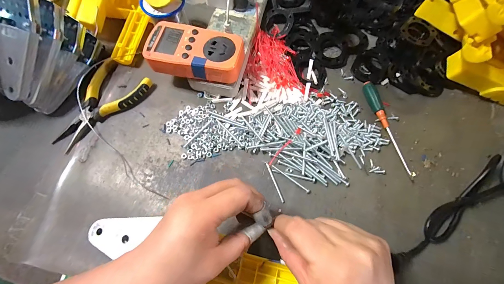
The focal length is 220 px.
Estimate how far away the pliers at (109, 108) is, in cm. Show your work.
Edge pixels: (52, 144), (147, 77)
Physical size parallel to the image plane ≈ 17.2 cm
Size in the image = √((147 - 52)² + (144 - 77)²) = 116 px
Depth = focal length · physical size / size in the image = 220 · 17.2 / 116 = 32.6 cm
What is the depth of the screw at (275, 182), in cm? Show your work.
Edge pixels: (266, 162), (283, 203)
Physical size parallel to the image plane ≈ 5.8 cm
Size in the image = √((283 - 266)² + (203 - 162)²) = 44 px
Depth = focal length · physical size / size in the image = 220 · 5.8 / 44 = 29.0 cm
